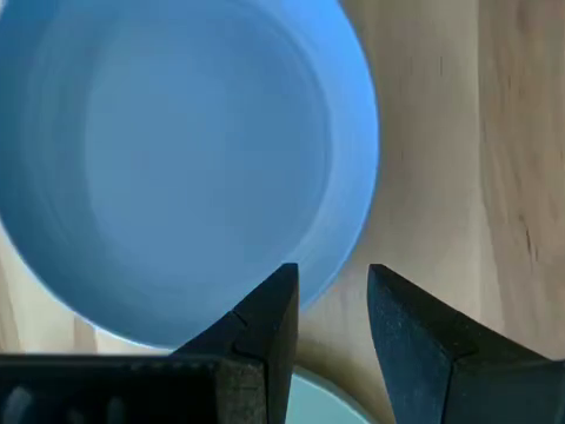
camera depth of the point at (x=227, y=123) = 198 mm.
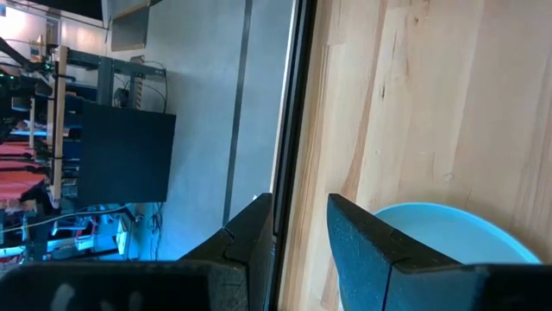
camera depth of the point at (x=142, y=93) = 2863 mm.
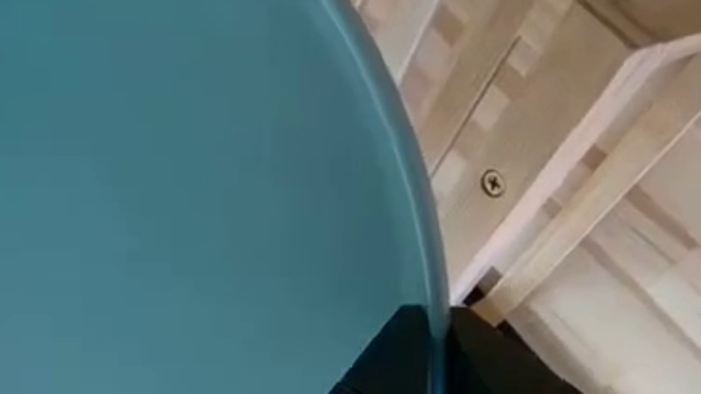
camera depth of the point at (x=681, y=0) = 176 mm.
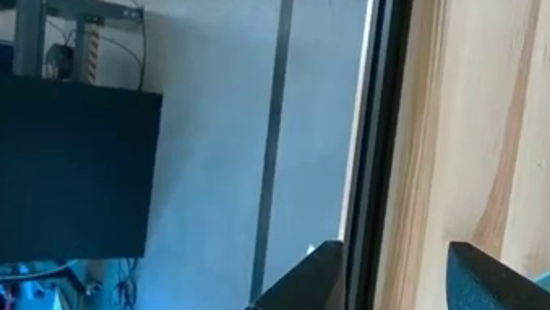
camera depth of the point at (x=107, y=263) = 3094 mm.
